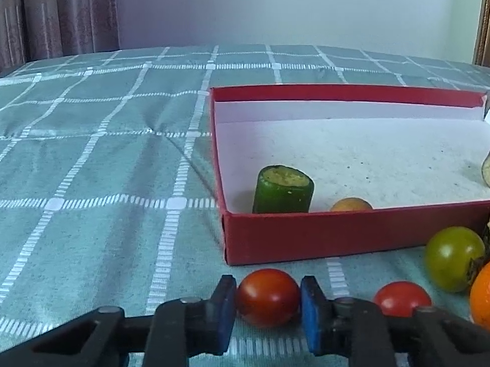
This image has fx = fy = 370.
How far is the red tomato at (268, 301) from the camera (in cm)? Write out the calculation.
Real size ≈ 2.4 cm
Edges: (267, 268), (270, 328)
Size in pixels = √((270 - 267)² + (328 - 268)²) = 60 px
Distance = focal length · real size / size in pixels = 370 · 2.4 / 60 = 14.8 cm
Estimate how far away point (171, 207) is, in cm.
23.0
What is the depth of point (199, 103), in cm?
37.7
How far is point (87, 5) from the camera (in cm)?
104.8
